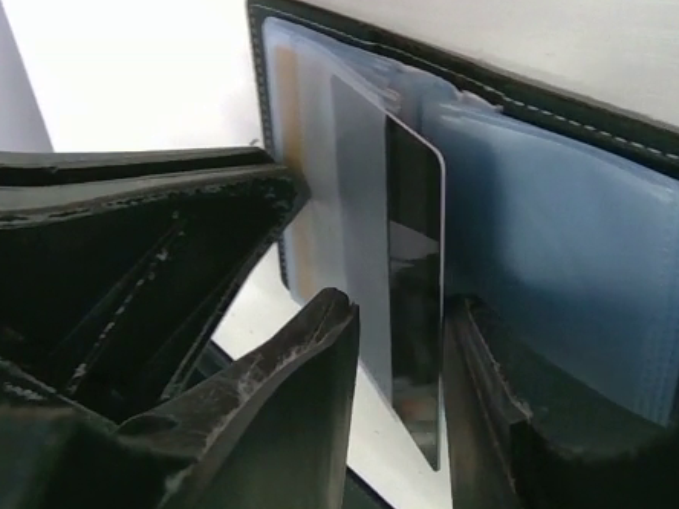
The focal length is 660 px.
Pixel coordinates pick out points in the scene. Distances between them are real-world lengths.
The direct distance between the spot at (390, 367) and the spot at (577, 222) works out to 7 centimetres.
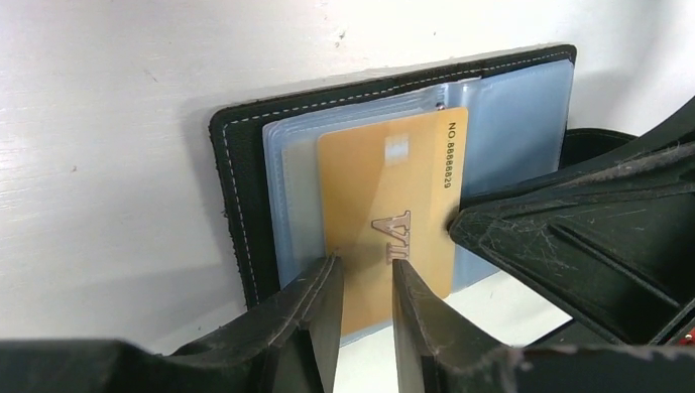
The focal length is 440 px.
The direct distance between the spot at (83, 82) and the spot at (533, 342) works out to 28 centimetres.
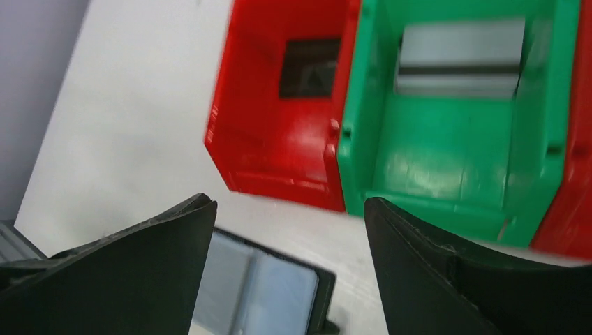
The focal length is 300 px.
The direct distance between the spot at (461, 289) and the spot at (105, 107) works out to 54 centimetres.
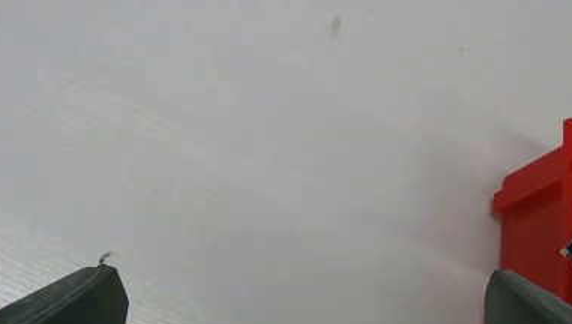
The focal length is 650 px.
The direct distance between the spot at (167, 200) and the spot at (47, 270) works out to 7 centimetres.
